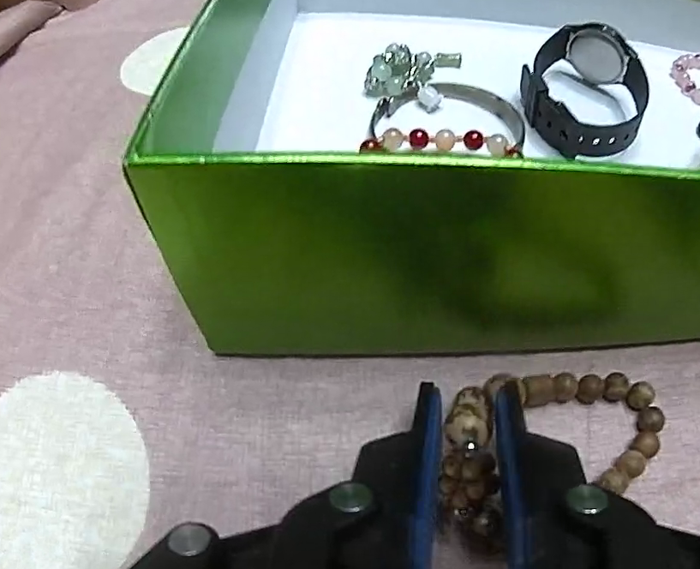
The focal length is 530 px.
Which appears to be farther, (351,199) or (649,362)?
(649,362)

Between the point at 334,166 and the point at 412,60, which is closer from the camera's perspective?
the point at 334,166

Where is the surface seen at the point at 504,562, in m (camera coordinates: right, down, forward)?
(0.035, 0.070, 0.114)

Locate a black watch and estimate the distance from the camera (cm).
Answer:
(585,89), 22.3 cm

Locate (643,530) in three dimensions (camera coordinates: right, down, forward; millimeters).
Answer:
(42, 38, 64)

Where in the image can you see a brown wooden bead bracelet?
(555, 423)

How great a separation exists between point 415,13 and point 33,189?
0.211 metres

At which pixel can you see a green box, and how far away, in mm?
(551, 269), 112 mm

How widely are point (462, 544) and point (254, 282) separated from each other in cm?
8.0

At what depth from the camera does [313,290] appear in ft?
0.394

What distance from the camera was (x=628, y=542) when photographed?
0.063 metres

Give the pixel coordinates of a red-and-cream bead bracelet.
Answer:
(439, 142)

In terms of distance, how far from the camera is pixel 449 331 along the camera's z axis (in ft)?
0.442

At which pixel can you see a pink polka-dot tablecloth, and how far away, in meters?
[37,320], 0.158 meters

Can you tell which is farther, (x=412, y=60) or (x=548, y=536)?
(x=412, y=60)

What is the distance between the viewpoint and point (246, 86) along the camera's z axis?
0.174 m

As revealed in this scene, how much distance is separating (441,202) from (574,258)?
0.036m

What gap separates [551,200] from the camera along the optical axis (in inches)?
3.66

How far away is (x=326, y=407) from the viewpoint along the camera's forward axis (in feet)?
0.464

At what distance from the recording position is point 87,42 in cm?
26.5

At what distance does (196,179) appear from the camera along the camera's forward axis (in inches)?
3.63

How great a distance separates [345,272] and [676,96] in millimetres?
224
